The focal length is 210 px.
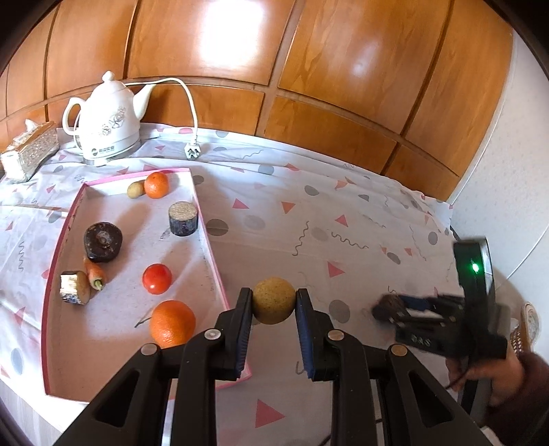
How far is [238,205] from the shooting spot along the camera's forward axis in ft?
1.036

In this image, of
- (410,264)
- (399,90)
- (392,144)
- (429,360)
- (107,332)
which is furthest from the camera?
(392,144)

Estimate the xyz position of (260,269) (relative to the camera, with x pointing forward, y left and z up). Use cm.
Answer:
(24.3, 1.4, -3.5)

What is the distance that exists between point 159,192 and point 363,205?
39.6 centimetres

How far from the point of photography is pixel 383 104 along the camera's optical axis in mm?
409

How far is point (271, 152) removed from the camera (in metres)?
0.462

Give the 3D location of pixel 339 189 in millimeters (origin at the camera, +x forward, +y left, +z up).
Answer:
(424, -142, 106)

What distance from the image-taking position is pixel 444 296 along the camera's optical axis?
20.4cm

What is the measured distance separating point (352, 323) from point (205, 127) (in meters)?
0.512

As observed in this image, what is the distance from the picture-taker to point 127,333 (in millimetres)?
144

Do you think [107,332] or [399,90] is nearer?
[107,332]

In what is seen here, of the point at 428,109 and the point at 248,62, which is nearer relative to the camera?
the point at 248,62

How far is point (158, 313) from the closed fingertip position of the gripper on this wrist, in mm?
89

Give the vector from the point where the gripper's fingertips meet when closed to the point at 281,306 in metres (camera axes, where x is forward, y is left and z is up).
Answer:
(-0.027, -0.005, 0.001)

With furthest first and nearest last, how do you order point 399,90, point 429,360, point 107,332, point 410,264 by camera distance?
point 399,90 → point 410,264 → point 429,360 → point 107,332

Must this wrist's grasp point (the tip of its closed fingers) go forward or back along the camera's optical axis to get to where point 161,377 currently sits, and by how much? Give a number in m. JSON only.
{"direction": "back", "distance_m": 0.076}

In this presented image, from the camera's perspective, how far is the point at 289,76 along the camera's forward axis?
0.373 m

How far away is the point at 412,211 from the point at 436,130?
0.979ft

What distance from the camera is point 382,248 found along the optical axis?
347mm

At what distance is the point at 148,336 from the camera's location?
15.0 centimetres

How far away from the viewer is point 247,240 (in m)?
0.269

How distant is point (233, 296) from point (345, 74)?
1.701 ft

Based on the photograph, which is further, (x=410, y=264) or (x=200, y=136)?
(x=200, y=136)

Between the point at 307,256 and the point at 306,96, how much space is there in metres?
0.389

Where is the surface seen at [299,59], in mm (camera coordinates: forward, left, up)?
(340, -59, 402)

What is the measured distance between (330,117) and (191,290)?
49.0 centimetres

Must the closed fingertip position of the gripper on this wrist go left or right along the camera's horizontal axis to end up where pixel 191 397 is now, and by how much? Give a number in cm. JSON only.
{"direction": "left", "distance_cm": 2.2}
